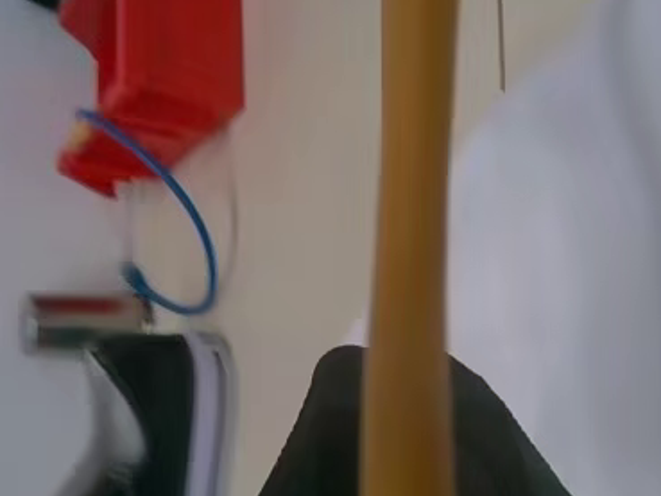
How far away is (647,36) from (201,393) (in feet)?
0.91

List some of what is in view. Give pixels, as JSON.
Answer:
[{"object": "wire hanger", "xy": [409, 212]}]

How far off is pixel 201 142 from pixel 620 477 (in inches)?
13.17

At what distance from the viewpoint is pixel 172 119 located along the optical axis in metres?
0.41

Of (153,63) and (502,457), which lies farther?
(153,63)

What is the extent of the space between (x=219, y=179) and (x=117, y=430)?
164mm

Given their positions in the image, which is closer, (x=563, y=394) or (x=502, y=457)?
(x=502, y=457)

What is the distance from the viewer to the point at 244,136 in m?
0.43

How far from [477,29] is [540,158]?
0.206 ft

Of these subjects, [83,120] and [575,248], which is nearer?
[575,248]

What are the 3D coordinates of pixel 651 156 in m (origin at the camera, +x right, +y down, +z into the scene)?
(0.090, -0.025, 0.200)

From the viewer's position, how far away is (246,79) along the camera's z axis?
43.1 centimetres

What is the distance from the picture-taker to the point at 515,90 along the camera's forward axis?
24.7 cm

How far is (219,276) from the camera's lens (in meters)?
0.43

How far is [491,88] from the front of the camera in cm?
25.6

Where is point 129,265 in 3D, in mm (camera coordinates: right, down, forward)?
(-159, 15, 564)

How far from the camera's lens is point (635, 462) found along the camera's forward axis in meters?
0.19

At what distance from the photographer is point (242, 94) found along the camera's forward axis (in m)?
0.43
